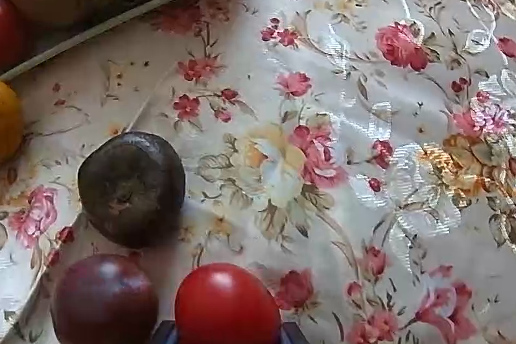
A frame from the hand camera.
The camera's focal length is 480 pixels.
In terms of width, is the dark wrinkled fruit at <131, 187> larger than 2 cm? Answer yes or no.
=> yes
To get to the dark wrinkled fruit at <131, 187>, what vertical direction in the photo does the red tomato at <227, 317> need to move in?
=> up
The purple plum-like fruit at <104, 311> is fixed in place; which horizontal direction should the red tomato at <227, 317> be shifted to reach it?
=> left
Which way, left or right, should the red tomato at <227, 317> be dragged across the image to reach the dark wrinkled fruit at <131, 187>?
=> left
